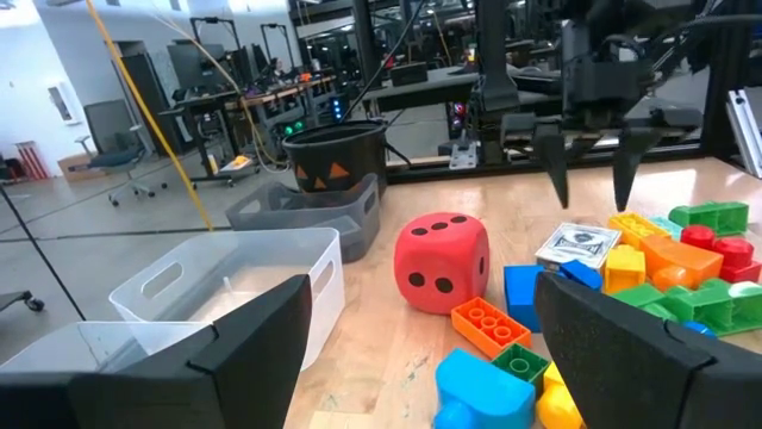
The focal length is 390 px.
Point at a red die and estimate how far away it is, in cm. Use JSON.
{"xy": [439, 259], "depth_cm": 35.1}
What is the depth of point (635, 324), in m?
0.072
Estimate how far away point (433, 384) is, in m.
0.305
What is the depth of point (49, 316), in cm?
221.6
